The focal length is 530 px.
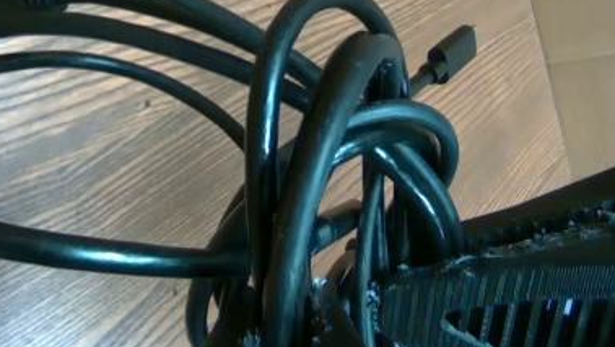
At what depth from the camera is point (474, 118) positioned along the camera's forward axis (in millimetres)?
603

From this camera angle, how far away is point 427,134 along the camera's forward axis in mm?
118

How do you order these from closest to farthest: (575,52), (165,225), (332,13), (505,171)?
(165,225)
(332,13)
(505,171)
(575,52)

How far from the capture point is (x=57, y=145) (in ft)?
0.946

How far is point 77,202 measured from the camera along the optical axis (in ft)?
0.973

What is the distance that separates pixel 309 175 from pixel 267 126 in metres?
0.013

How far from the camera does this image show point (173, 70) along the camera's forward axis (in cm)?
33.6

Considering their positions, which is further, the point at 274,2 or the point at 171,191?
the point at 274,2

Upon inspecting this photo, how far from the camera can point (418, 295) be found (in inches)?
4.80

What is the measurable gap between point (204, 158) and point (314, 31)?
0.149 meters

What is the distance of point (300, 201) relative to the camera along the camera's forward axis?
3.58 inches

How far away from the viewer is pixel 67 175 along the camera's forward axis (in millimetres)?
292

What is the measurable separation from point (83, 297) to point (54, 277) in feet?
0.067

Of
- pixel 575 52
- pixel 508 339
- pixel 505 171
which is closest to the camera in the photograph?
pixel 508 339

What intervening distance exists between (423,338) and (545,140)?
27.05 inches

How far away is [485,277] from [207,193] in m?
0.263

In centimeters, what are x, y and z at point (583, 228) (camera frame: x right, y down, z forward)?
(6.1, 1.2, 11.8)

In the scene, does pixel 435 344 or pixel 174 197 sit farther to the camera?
pixel 174 197

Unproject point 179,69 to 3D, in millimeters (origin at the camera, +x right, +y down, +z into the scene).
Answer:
(-83, -68, 339)

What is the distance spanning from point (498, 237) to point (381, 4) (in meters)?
0.398

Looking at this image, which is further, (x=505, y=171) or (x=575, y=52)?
(x=575, y=52)

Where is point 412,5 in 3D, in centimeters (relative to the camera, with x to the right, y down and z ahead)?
(10.5, -16.8, 52.1)

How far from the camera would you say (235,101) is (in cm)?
37.1
